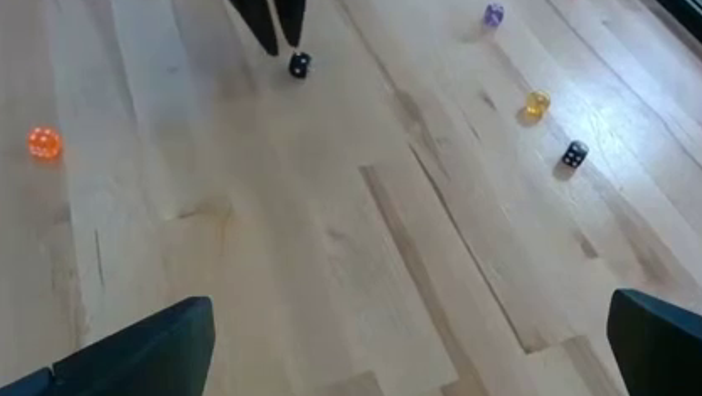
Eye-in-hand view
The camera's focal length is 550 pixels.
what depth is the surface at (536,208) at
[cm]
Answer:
approximately 37.4 centimeters
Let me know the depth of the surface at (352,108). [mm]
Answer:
approximately 409 millimeters
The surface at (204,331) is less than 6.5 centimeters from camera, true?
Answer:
no
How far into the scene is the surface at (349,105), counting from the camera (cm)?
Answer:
approximately 41.1 centimeters
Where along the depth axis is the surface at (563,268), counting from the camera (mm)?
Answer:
approximately 345 millimeters
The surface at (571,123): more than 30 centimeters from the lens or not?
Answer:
yes
